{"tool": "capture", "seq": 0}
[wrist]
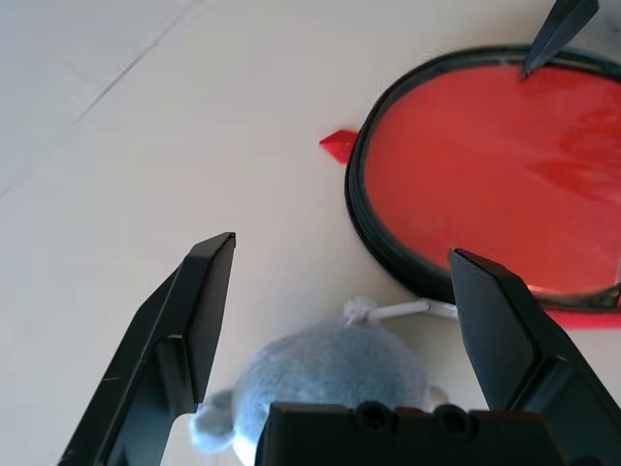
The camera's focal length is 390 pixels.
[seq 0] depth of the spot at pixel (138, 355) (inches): 2.9
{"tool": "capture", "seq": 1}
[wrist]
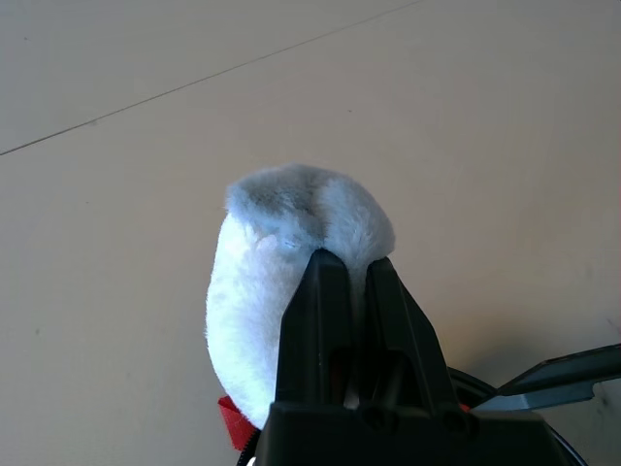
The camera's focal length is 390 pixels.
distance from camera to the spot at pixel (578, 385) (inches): 6.9
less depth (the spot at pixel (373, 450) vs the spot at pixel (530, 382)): spot at pixel (373, 450)
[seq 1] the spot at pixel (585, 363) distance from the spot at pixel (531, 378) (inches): 0.9
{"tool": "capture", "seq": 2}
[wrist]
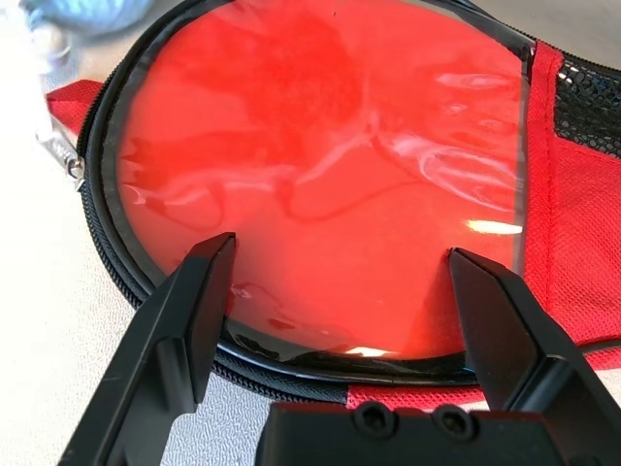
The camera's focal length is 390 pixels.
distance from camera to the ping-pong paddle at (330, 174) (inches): 5.7
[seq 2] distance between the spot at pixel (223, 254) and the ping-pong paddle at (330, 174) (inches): 2.2
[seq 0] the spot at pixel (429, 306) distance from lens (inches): 8.7
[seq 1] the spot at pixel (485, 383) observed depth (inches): 8.6
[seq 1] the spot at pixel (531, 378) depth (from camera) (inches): 7.2
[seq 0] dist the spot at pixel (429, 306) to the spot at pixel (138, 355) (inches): 7.1
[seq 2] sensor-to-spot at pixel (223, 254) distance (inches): 4.3
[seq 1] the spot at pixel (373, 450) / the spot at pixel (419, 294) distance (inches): 8.0
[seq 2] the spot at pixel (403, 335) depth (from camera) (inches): 4.9
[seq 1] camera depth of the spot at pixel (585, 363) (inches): 6.8
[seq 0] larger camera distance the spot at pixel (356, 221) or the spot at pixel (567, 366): spot at pixel (356, 221)
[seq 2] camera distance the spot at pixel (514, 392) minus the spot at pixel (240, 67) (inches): -2.9
